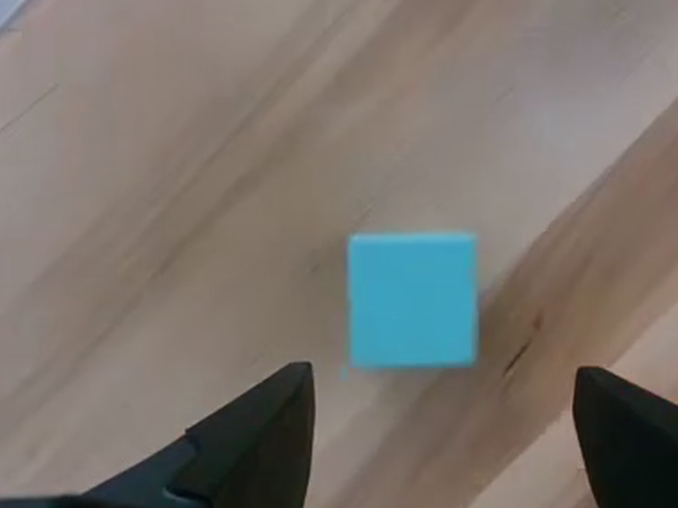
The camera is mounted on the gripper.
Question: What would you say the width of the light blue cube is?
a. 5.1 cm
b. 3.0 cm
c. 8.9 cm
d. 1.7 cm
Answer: b.

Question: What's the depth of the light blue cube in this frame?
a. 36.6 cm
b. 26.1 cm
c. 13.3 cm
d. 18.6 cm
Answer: c.

